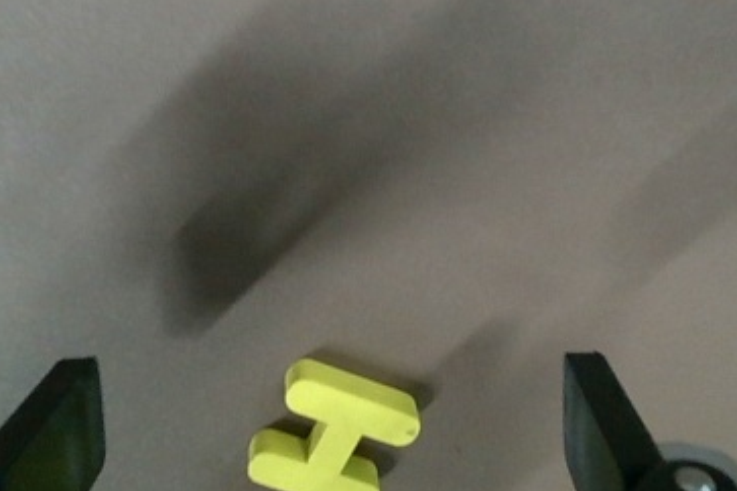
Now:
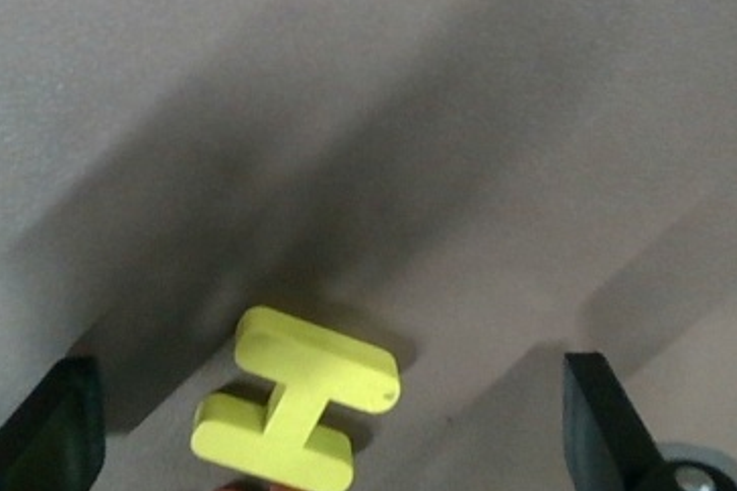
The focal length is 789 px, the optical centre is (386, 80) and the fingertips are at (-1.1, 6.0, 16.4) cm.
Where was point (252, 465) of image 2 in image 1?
[297, 488]
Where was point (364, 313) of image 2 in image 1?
[390, 363]
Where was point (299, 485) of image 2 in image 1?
out of view
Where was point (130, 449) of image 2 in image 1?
[194, 474]
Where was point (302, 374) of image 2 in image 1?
[340, 415]
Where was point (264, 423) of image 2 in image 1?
[308, 453]
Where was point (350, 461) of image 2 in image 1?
[376, 484]
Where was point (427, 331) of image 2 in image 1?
[441, 377]
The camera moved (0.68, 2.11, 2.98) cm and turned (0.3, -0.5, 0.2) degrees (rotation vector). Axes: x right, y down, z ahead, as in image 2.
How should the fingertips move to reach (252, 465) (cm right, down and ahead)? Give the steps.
In image 1: (297, 488)
Lens distortion: small
With the camera's turn undone = (297, 488) rotated by (-0.3, 0.5, -0.2) degrees = (305, 493)
Shift in x = 305 - 252 = 53 px
Pixels from centre = 305 - 386 = -81 px
Depth = (focal length * move right - pixels from centre * move ahead) / shift = (789 * 0.68 - (-81) * 2.98) / 53 = (536.52 - (-241.38)) / 53 = 777.9 / 53 = 14.7 cm
Right of the camera = (x - centre x) * depth / focal length = (252 - 386) * 14.7 / 789 = -2.5 cm
Down from the camera = (y - centre y) * depth / focal length = (465 - 80) * 14.7 / 789 = 7.2 cm
Offset = (right, down, depth) - fingertips = (-2.5, 7.2, 14.7) - (-1.1, 6.0, 16.4) = (-1.4, 1.2, -1.7) cm
Between the fingers? maybe
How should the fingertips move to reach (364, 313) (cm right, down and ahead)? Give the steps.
In image 1: (390, 363)
Lens distortion: small
With the camera's turn undone = (390, 363) rotated by (-0.3, 0.5, -0.2) degrees = (398, 368)
Shift in y = 368 - 313 = 55 px
Pixels from centre = 368 - 80 = 288 px
Depth = (focal length * move down - pixels from centre * move ahead) / shift = (789 * 2.11 - 288 * 2.98) / 55 = (1664.79 - 858.24) / 55 = 806.55 / 55 = 14.7 cm
Right of the camera = (x - centre x) * depth / focal length = (364 - 386) * 14.7 / 789 = -0.4 cm
Down from the camera = (y - centre y) * depth / focal length = (313 - 80) * 14.7 / 789 = 4.3 cm
Offset = (right, down, depth) - fingertips = (-0.4, 4.3, 14.7) - (-1.1, 6.0, 16.4) = (0.7, -1.7, -1.7) cm
Between the fingers? no
